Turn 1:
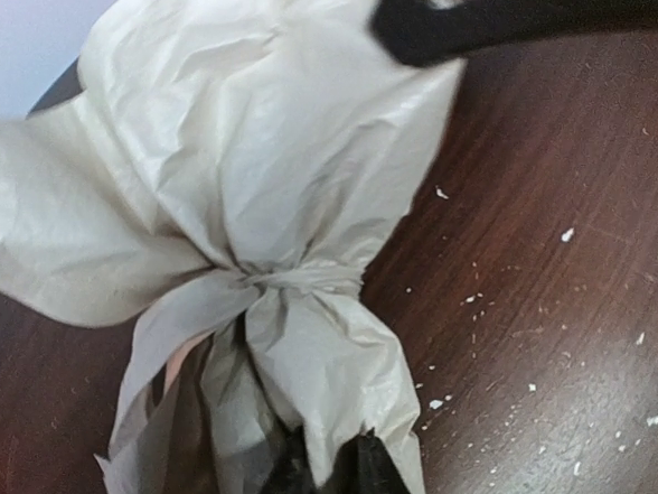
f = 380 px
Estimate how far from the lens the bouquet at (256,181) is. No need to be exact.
90 mm
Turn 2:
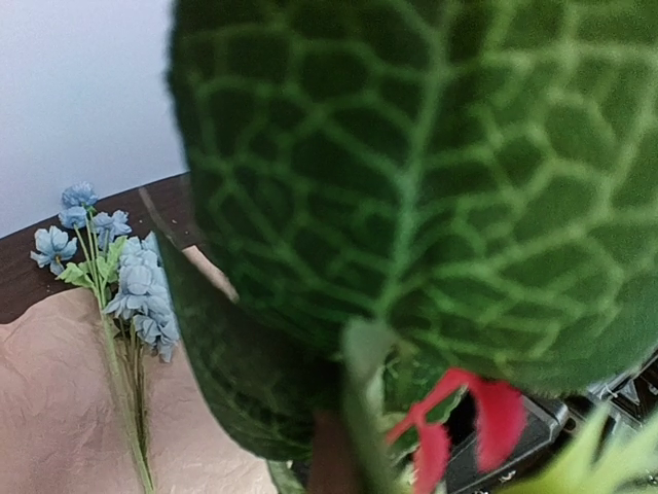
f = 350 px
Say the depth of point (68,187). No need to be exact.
435 mm
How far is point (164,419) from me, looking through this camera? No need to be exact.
286 mm
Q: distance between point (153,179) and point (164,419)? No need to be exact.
494 mm
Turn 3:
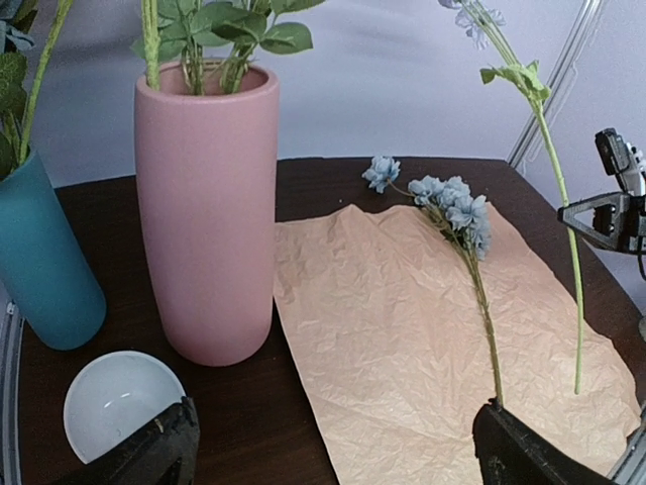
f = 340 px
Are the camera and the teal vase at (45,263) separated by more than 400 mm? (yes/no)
No
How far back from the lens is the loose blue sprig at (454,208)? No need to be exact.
553 mm
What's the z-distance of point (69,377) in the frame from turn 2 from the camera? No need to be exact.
256 mm
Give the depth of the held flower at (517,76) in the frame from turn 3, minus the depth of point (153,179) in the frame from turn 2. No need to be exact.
-310 mm
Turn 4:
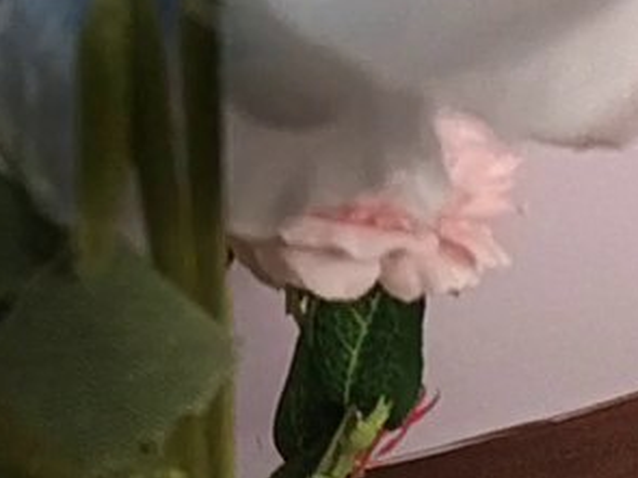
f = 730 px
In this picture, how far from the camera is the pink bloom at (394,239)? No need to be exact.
133 mm
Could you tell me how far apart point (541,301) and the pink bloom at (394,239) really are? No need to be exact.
460 mm
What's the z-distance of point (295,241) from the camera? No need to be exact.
134 mm
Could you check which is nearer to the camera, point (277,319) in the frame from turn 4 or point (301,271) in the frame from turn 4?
Point (301,271) in the frame from turn 4
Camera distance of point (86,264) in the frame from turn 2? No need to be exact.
370 mm
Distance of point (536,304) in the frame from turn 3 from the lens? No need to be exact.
489 mm
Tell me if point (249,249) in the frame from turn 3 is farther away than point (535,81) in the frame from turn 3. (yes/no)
No
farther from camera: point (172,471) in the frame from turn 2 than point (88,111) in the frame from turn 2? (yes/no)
No
